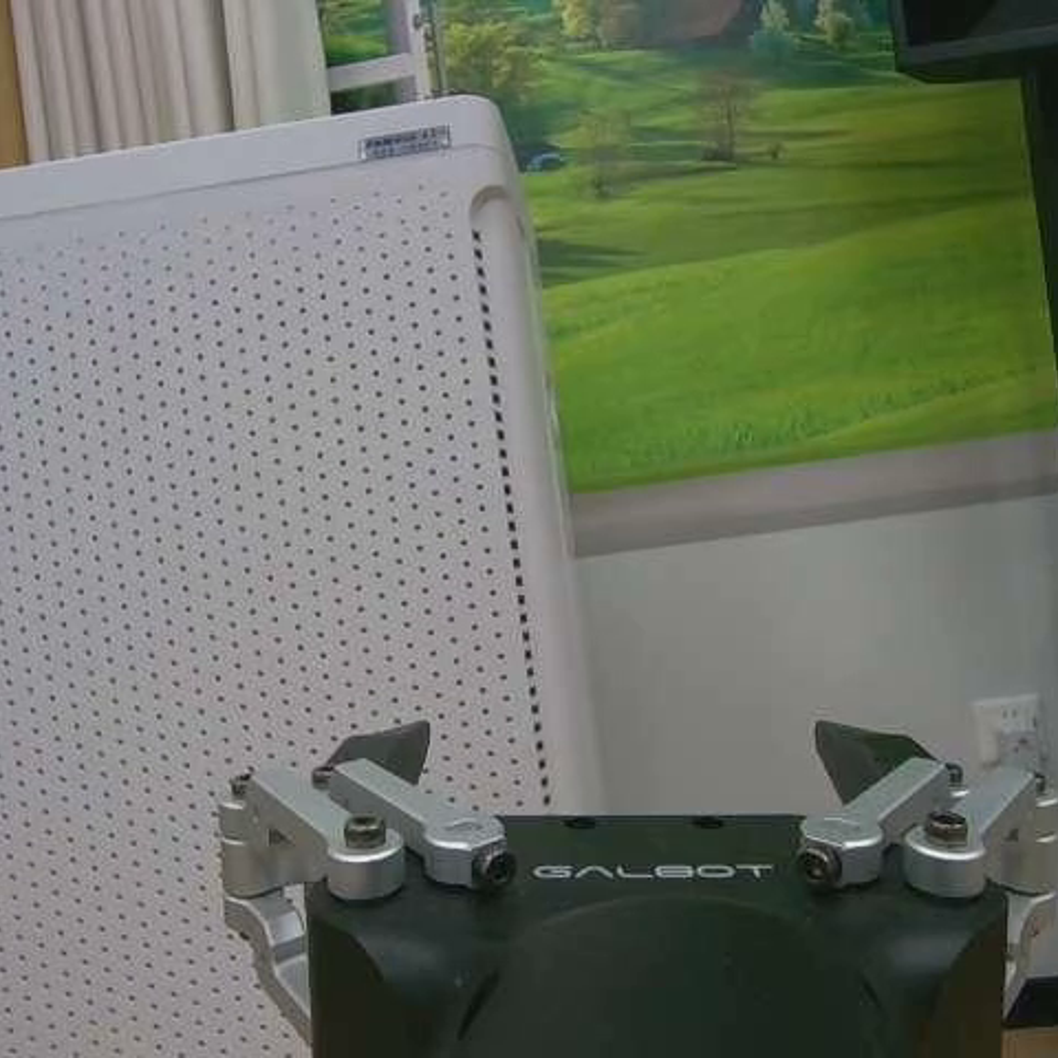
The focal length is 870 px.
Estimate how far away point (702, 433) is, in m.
1.154
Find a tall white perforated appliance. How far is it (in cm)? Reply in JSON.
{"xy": [217, 483], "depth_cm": 66.2}
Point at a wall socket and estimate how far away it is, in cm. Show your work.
Position in the image: (1006, 721)
Edges: (976, 740), (1040, 733)
Apparent size = √((1040 - 976)² + (740 - 733)²) = 64 px
Actual size ≈ 7.9 cm
Distance = focal length · actual size / apparent size = 870 · 7.9 / 64 = 107.4 cm
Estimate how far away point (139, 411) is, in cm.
66.5
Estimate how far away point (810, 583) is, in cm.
114.8
